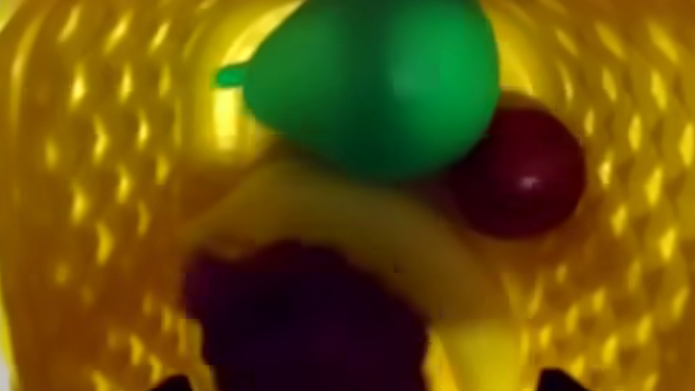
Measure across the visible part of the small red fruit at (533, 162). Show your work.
Real span: about 4.4 cm
Edges: (477, 230), (564, 126)
Span in pixels = sqrt((564 - 477)^2 + (230 - 126)^2) = 136 px
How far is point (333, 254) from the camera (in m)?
0.175
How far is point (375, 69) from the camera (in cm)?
13.2
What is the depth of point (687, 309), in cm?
14.5
